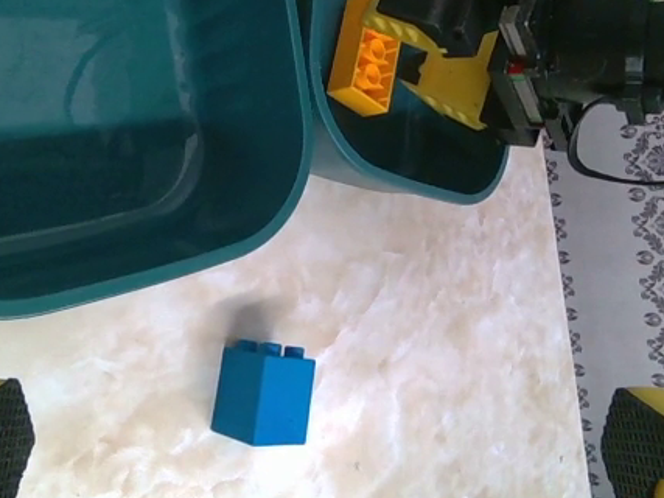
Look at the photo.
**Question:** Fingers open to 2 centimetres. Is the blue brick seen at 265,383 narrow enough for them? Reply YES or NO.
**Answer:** NO

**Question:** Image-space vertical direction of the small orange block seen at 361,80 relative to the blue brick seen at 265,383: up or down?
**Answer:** up

